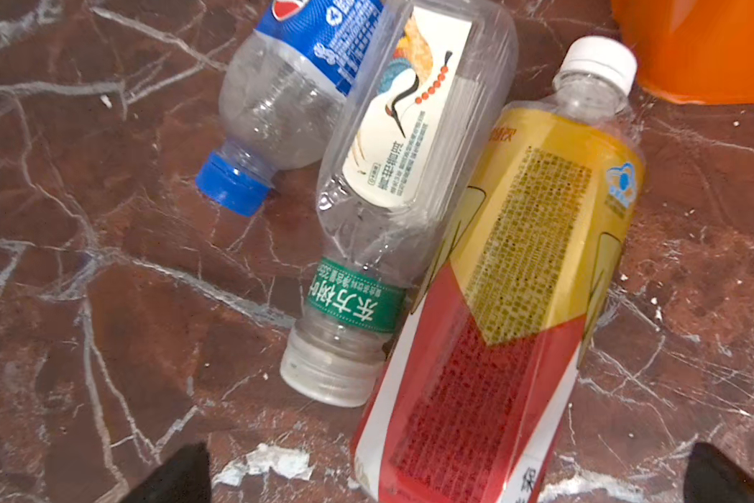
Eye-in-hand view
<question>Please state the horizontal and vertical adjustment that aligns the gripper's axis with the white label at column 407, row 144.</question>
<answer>1.2 centimetres to the left, 2.2 centimetres up.</answer>
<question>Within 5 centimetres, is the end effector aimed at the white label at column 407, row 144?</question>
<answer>Yes.</answer>
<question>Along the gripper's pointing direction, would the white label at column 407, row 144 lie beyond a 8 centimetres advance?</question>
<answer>Yes.</answer>
